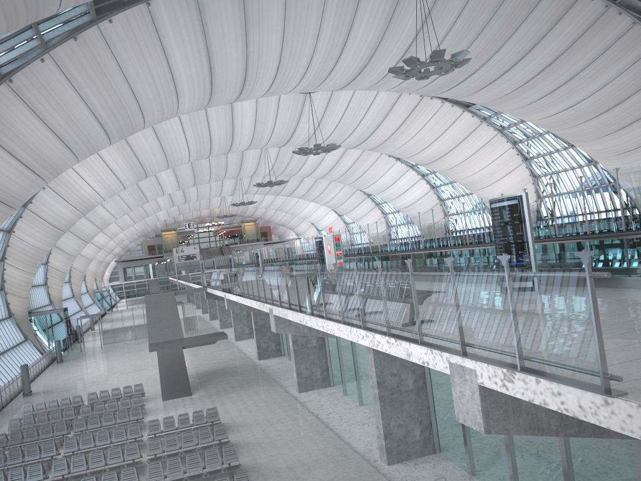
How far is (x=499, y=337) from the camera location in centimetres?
522

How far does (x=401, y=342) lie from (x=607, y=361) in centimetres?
284

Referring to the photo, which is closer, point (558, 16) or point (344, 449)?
point (344, 449)

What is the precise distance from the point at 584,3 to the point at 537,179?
2632 centimetres

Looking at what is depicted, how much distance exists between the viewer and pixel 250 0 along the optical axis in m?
26.2

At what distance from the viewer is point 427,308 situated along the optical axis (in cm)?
654

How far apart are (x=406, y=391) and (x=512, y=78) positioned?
2736cm

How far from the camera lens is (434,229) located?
18.7m

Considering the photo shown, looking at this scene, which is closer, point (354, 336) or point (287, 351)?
point (354, 336)

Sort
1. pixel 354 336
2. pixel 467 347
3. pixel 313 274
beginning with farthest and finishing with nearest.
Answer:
pixel 313 274, pixel 354 336, pixel 467 347

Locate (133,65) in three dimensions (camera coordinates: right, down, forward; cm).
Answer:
(-895, -835, 2650)

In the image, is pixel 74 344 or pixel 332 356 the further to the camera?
pixel 74 344

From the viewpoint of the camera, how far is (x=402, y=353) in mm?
7386

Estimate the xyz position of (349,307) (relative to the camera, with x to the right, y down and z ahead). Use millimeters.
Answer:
(480, 1109, 9148)

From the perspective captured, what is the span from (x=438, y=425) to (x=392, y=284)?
10252 mm

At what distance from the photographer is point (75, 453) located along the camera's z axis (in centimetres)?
2064

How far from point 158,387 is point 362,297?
24.9m

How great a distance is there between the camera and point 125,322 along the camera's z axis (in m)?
51.1

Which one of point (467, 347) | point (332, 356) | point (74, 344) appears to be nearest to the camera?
point (467, 347)

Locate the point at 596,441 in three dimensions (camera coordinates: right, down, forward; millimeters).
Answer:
(5069, 3688, 10205)

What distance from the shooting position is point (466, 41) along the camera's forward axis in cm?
3280

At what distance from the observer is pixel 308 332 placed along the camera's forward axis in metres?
15.5

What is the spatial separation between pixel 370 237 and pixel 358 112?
2756 cm
